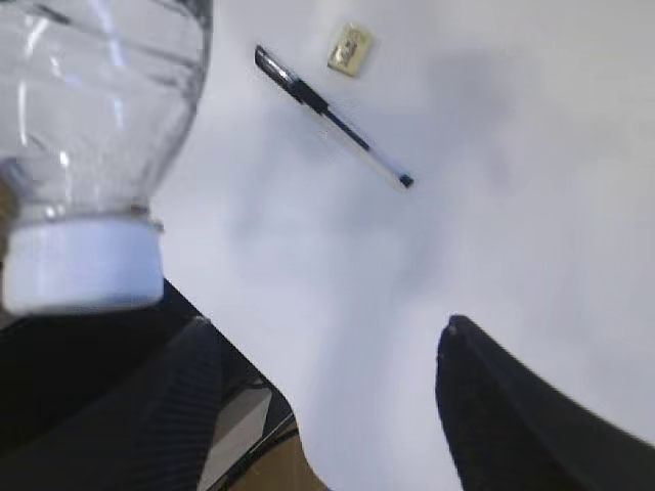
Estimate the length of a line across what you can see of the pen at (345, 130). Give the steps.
Physical span ≈ 14.9 cm
Edge pixels: (255, 51), (410, 187)
Span in pixels = √((410 - 255)² + (187 - 51)²) = 206 px
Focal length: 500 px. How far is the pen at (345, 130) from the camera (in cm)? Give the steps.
Depth = focal length · physical span / span in pixels = 500 · 14.9 / 206 = 36.2 cm
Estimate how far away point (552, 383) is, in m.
0.352
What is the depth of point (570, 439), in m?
0.070
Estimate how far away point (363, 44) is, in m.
0.357
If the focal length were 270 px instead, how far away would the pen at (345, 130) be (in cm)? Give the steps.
Depth = focal length · physical span / span in pixels = 270 · 14.9 / 206 = 19.5 cm
